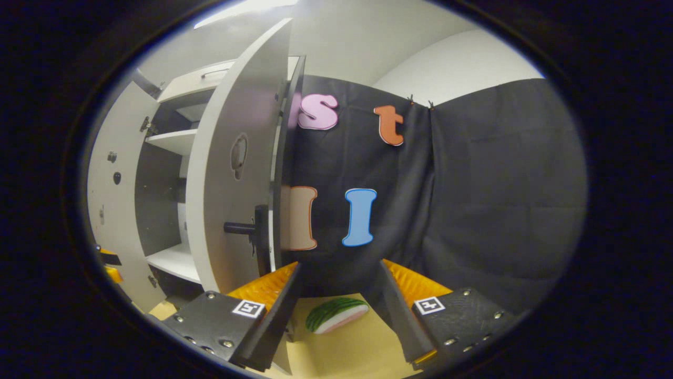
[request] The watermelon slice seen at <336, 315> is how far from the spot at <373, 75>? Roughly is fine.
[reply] ~275 centimetres
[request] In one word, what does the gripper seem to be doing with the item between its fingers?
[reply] Grasping
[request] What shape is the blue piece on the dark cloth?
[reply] Like a capital letter I
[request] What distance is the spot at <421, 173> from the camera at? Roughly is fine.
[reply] ~87 centimetres
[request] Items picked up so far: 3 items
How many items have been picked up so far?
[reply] 3 items
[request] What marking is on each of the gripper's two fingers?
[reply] Each finger has a small square black-and-white marker on it.
